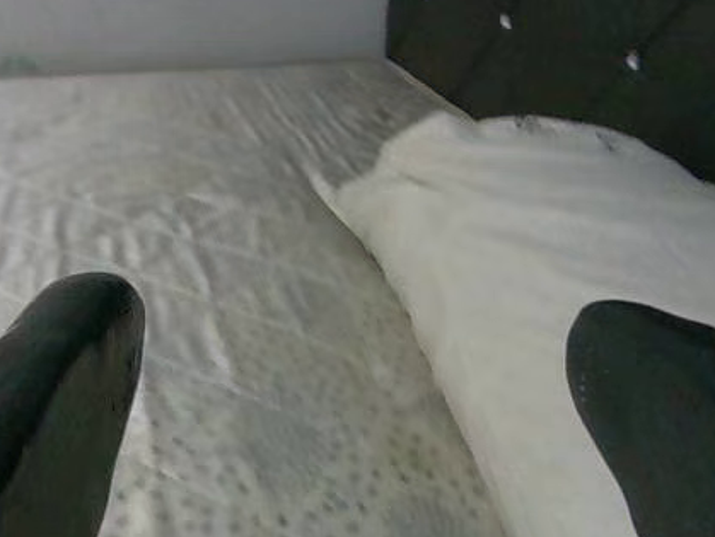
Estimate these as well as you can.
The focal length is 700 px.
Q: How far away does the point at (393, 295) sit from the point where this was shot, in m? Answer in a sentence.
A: It's roughly 0.684 meters from the lens.
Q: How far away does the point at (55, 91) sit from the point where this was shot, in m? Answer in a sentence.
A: It's roughly 1.153 meters from the lens.
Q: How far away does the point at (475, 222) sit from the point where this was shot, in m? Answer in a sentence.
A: It's roughly 0.528 meters from the lens.
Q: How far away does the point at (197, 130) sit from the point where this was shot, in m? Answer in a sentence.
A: It's roughly 1.030 meters from the lens.
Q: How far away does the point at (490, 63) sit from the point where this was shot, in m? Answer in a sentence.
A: It's roughly 1.060 meters from the lens.
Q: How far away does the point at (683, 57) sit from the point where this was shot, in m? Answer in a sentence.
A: It's roughly 0.739 meters from the lens.
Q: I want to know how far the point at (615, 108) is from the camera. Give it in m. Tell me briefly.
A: Looks like 0.837 meters.
